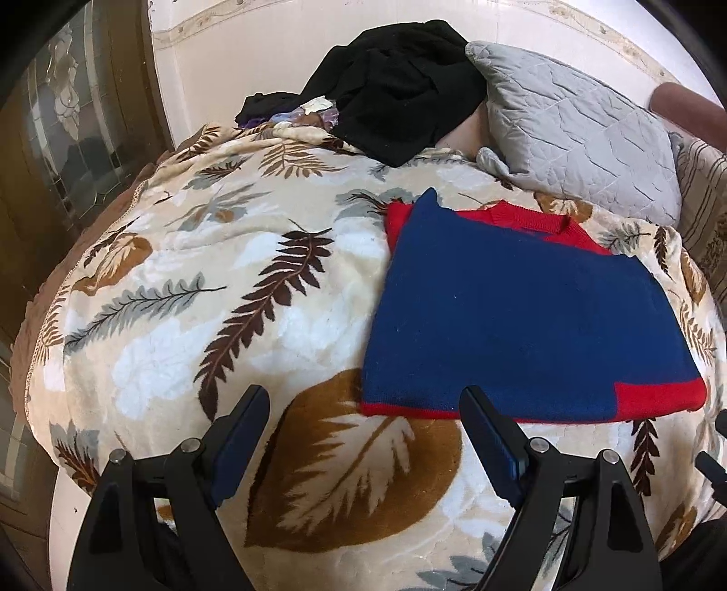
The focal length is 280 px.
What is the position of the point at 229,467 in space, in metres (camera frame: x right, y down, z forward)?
(-0.041, 0.047, 0.069)

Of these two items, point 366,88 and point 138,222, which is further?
point 366,88

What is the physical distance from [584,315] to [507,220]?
6.68 inches

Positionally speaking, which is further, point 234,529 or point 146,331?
point 146,331

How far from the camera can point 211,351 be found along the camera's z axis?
0.197 m

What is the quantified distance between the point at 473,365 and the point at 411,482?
90mm

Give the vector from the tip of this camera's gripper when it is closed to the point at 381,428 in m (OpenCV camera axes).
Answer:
(0.012, 0.037, 0.034)

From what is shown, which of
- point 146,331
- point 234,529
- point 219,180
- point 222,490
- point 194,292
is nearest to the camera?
point 222,490

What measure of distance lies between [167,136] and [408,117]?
3.285 ft

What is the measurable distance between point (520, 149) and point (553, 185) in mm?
83

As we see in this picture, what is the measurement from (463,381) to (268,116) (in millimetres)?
803

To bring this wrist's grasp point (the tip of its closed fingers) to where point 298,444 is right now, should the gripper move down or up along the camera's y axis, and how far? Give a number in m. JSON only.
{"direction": "down", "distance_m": 0.046}

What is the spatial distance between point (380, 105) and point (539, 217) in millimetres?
361

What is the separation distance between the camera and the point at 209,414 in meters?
0.163

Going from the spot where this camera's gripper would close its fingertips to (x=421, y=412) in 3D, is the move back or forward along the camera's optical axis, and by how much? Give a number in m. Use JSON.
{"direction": "forward", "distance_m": 0.032}

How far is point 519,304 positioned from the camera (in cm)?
20.8

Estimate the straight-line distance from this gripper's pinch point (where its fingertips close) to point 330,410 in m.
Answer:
0.053

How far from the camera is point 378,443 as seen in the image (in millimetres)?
158

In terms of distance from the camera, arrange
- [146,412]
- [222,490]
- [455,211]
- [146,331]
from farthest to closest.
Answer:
[455,211]
[146,331]
[146,412]
[222,490]

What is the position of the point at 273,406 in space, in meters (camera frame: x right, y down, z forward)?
(-0.059, 0.062, 0.173)

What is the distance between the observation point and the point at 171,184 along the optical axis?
1.426 feet

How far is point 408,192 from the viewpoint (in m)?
0.371

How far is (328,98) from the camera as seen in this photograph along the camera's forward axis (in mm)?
559

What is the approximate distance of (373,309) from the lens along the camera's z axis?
0.225 metres

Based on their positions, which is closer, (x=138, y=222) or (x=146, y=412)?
(x=146, y=412)

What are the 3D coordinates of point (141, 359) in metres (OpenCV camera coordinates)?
(-0.194, 0.041, 0.184)

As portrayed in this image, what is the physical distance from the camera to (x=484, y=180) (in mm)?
409
